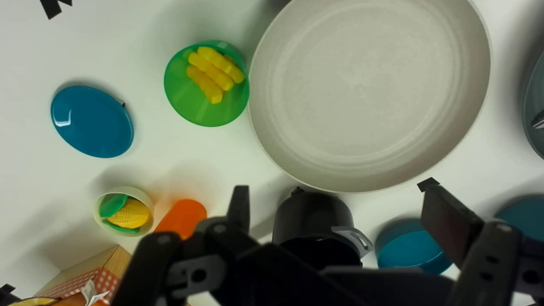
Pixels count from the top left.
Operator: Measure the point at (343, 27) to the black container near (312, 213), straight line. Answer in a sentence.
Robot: The distance is about 0.215 m.
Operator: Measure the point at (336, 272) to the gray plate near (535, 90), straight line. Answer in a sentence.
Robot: The distance is about 0.382 m.
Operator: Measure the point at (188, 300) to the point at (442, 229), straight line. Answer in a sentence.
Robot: The distance is about 0.559 m.
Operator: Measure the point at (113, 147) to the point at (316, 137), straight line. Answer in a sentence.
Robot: The distance is about 0.258 m.
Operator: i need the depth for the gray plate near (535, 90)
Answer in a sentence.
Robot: It's about 0.348 m away.
